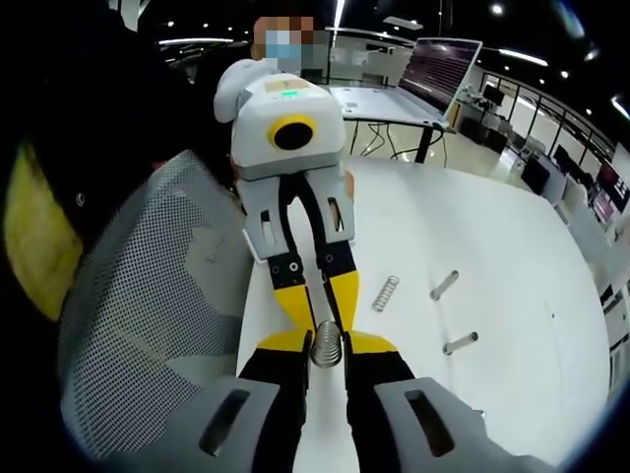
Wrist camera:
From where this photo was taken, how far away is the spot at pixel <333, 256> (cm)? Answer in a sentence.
The camera is 14.0 cm from the spot at pixel <333, 256>.
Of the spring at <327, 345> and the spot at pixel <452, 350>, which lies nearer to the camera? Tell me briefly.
the spring at <327, 345>
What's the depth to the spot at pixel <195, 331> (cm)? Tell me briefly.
Close to 18.6 cm.
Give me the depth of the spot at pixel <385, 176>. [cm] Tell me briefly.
Approximately 44.9 cm.
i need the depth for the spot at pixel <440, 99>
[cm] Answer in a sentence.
That's 34.2 cm.
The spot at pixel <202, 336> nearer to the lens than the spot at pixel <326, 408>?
no
